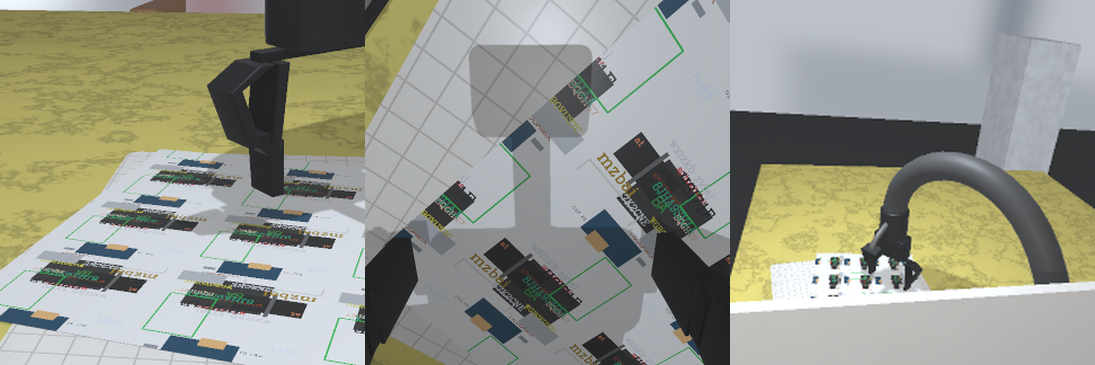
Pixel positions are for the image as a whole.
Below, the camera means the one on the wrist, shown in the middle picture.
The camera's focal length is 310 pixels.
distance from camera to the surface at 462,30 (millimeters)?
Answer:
130 mm.
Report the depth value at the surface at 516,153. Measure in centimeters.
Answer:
14.9 cm.
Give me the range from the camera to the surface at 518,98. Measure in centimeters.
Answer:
14.0 cm.
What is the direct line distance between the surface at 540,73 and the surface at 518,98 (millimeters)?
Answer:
15 mm.
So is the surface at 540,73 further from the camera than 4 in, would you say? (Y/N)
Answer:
Y.
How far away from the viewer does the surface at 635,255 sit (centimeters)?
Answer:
17.1 cm.
